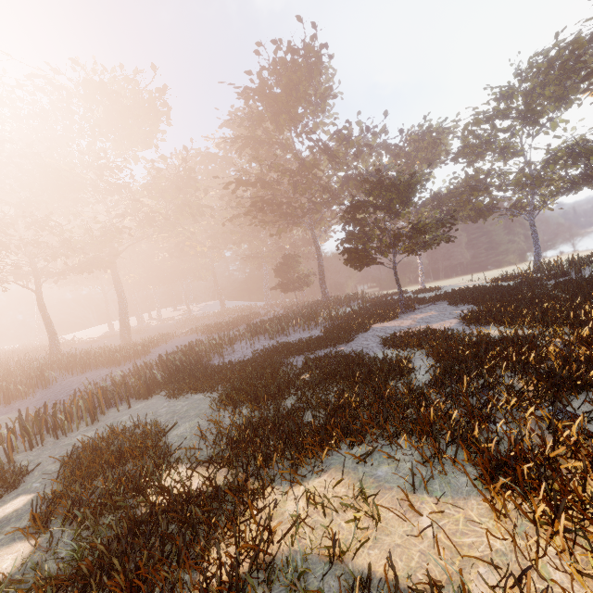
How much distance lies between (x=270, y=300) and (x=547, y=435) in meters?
54.0

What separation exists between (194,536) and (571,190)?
1377 inches

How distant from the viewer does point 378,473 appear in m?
4.60

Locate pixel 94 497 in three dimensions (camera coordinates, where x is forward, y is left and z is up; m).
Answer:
(5.48, 3.73, -3.71)

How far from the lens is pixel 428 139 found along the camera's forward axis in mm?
34875

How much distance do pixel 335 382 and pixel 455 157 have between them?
31.0 m

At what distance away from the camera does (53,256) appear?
2845 centimetres

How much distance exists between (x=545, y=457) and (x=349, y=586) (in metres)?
3.09

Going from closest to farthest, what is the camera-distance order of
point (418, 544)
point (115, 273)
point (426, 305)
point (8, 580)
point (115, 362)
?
1. point (418, 544)
2. point (8, 580)
3. point (426, 305)
4. point (115, 362)
5. point (115, 273)

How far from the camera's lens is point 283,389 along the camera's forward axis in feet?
29.8

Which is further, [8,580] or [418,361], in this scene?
[418,361]

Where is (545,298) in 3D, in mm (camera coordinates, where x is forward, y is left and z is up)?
(12414, -10416, -97)

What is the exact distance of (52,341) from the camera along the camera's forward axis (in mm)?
30219

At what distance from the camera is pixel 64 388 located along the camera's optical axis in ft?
66.9

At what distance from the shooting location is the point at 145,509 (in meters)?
4.65

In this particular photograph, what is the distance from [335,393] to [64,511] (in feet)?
19.1

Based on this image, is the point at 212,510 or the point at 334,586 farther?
the point at 212,510

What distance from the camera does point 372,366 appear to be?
9.05 meters

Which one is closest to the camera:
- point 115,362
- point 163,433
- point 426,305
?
point 163,433

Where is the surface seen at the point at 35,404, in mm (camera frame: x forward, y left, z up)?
(17875, 15724, -6508)

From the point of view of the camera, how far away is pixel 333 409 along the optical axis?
21.7 feet

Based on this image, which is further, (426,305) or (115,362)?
(115,362)

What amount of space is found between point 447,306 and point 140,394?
17274 millimetres
